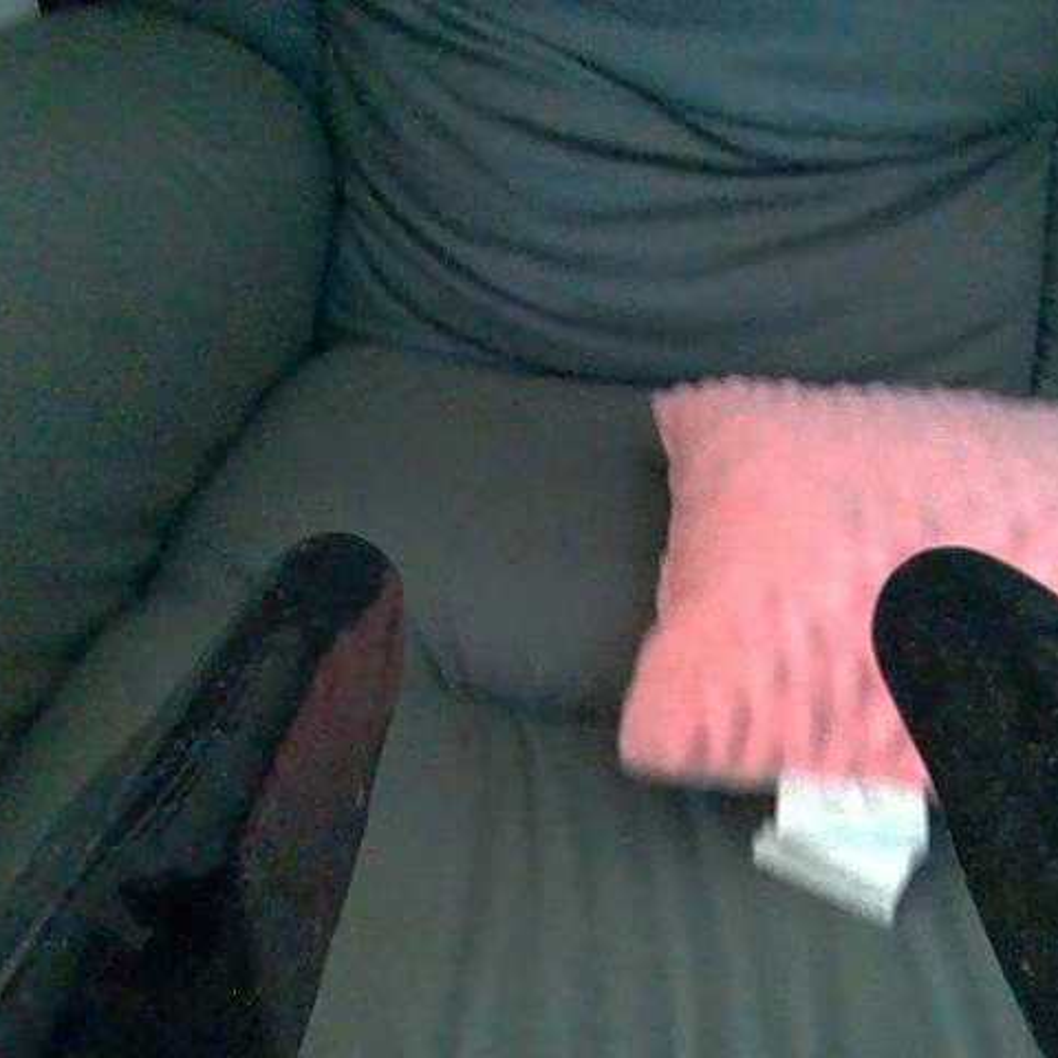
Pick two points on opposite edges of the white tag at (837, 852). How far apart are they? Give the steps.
True size ≈ 4.0 cm
Edges: (819, 895), (865, 787)
Size in the image = √((865 − 819)² + (895 − 787)²) = 117 px
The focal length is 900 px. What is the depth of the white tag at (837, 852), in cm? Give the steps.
Distance from the camera = focal length × true size / size in the image = 900 × 4.0 / 117 = 30.8 cm
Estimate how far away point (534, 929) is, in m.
0.277
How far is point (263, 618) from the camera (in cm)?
8.0
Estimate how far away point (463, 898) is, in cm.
28.0
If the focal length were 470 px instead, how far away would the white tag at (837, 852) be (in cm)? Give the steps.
Distance from the camera = focal length × true size / size in the image = 470 × 4.0 / 117 = 16.1 cm
